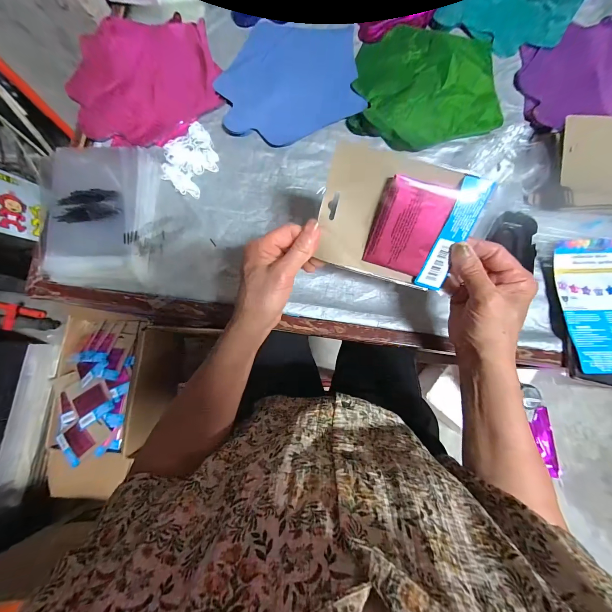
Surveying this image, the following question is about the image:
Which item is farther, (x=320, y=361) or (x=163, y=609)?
(x=320, y=361)

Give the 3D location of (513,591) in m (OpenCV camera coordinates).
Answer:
(0.139, 0.191, 0.188)

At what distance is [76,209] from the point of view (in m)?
0.411

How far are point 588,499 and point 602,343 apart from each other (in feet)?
3.669

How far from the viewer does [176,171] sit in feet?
1.413

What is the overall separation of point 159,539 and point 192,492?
43 millimetres

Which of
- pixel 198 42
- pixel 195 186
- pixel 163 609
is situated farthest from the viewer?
pixel 198 42

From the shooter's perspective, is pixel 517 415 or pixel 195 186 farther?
pixel 195 186

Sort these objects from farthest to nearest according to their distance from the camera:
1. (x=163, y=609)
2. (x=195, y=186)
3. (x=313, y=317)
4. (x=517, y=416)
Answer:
(x=195, y=186)
(x=313, y=317)
(x=517, y=416)
(x=163, y=609)

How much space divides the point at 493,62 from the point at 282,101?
1.183 ft

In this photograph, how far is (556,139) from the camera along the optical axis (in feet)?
1.341

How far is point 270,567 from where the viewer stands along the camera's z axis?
0.183 metres

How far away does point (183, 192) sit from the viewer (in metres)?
0.429

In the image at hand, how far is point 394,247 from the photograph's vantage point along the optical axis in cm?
29.2

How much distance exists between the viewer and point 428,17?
48.9cm

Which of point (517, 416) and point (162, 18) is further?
point (162, 18)

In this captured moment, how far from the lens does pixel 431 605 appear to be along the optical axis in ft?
0.522

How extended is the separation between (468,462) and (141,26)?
843 millimetres

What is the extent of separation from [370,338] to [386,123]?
34.0 centimetres

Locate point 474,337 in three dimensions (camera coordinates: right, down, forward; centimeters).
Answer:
(16.9, 3.2, 28.1)

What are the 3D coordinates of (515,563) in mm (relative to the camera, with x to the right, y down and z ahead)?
(151, 185, 201)

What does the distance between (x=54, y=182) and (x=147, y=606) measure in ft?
1.700

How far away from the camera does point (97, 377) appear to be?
870 mm
